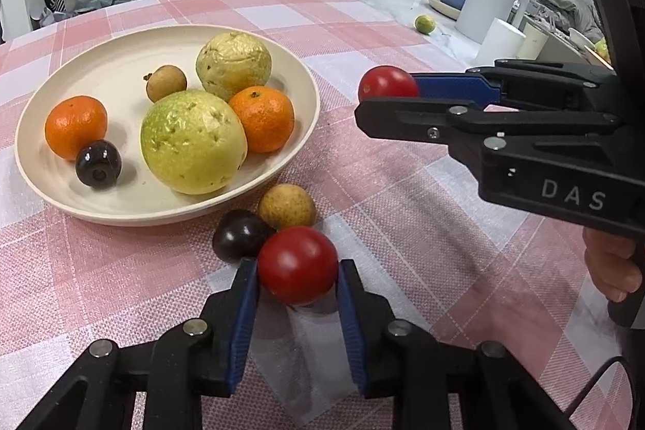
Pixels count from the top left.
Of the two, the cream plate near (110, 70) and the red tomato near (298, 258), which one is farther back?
The cream plate.
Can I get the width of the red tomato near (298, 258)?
About 30 millimeters.
